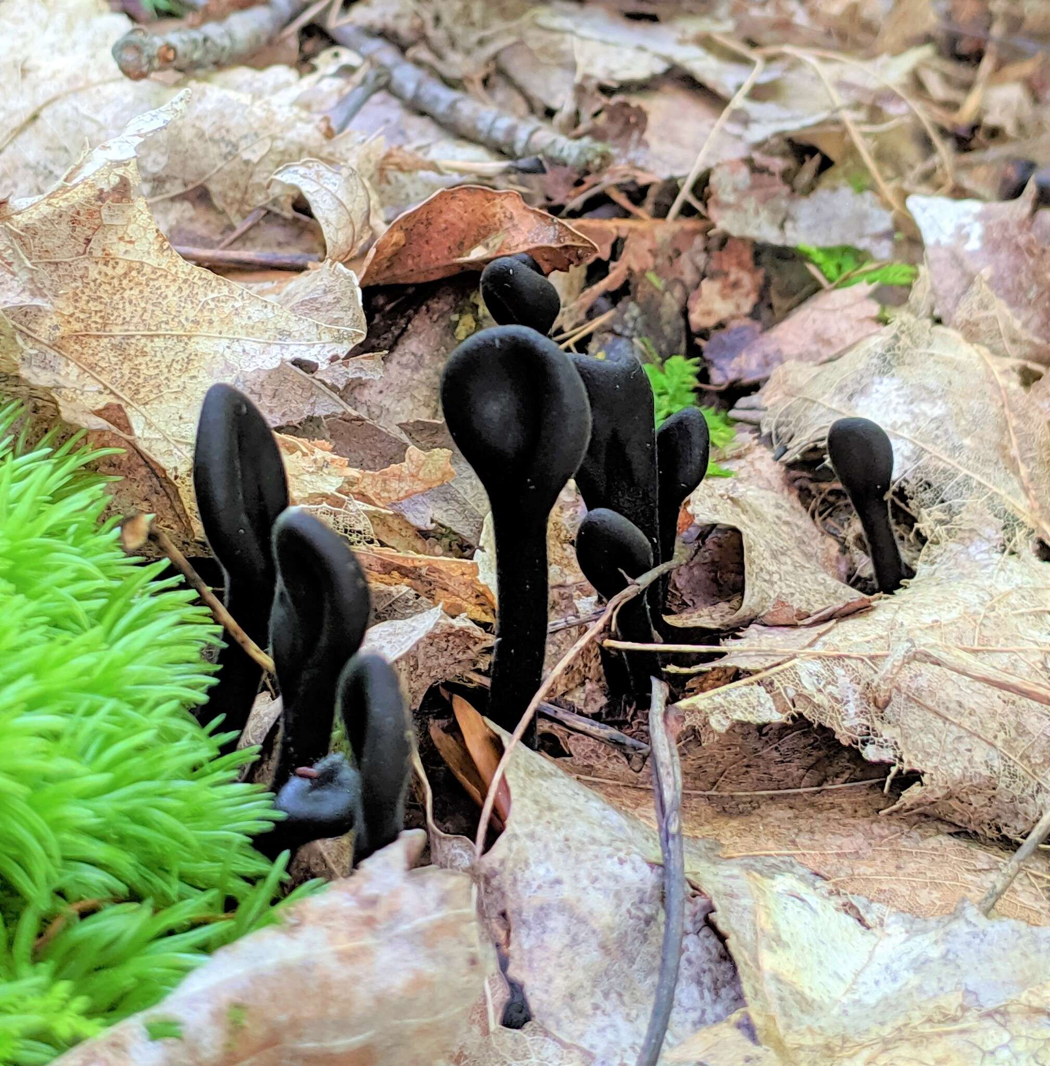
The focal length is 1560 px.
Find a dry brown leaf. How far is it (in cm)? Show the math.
Location: (470, 237)
Endpoints: (370, 252), (590, 241)
Span in pixels = √((590 − 370)² + (252 − 241)²) = 220 px
Actual span ≈ 3.5 cm
Depth = focal length × actual span / span in pixels = 1560 × 3.5 / 220 = 24.8 cm
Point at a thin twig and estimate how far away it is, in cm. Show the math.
Location: (551, 681)
Endpoints: (475, 852), (671, 560)
Span in pixels = √((671 − 475)² + (852 − 560)²) = 352 px
Actual span ≈ 4.3 cm
Depth = focal length × actual span / span in pixels = 1560 × 4.3 / 352 = 19.1 cm
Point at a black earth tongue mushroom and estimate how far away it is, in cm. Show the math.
Location: (518, 480)
Endpoints: (515, 326), (528, 742)
Span in pixels = √((528 − 515)² + (742 − 326)²) = 416 px
Actual span ≈ 4.6 cm
Depth = focal length × actual span / span in pixels = 1560 × 4.6 / 416 = 17.2 cm
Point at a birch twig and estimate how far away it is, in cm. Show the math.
Location: (470, 110)
Endpoints: (327, 31), (598, 169)
Span in pixels = √((598 − 327)² + (169 − 31)²) = 304 px
Actual span ≈ 6.0 cm
Depth = focal length × actual span / span in pixels = 1560 × 6.0 / 304 = 30.8 cm
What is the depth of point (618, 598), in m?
0.191
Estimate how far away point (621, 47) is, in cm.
35.2
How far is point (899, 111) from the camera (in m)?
0.363
